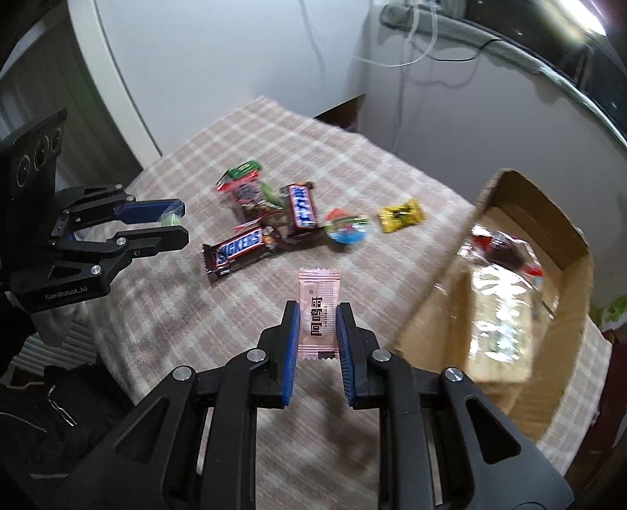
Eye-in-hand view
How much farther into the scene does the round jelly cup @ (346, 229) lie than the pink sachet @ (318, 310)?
10 centimeters more distance.

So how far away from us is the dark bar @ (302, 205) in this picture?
It's 24 centimeters away.

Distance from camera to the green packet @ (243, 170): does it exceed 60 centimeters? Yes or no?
No

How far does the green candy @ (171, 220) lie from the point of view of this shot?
It's about 17 centimeters away.

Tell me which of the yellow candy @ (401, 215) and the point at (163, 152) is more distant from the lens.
My answer is the point at (163, 152).

